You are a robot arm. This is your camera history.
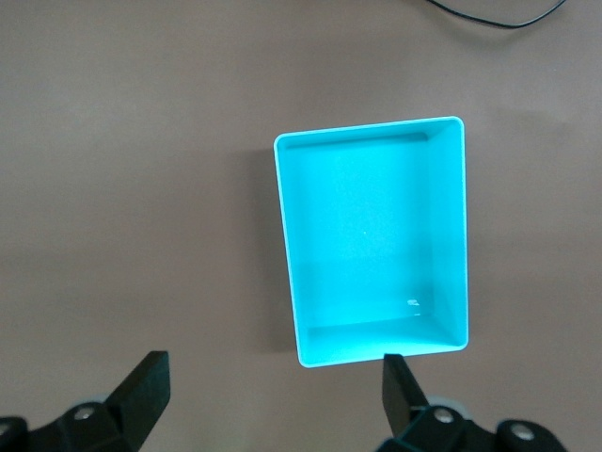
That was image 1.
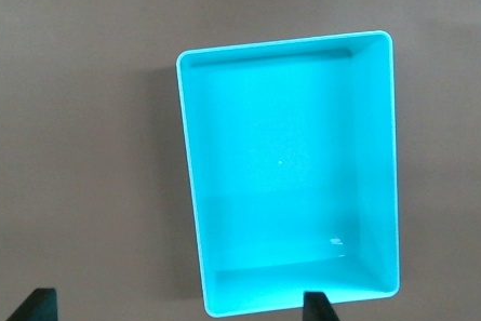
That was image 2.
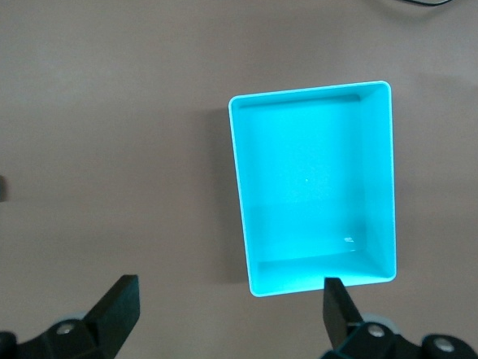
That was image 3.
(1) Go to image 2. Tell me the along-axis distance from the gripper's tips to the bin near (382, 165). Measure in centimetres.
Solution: Estimated 35.3 cm.
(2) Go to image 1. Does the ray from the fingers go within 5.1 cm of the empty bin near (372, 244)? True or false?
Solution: False.
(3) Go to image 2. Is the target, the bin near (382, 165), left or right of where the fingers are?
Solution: Confirmed: right.
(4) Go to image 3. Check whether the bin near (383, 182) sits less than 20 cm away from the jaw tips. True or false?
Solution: False.
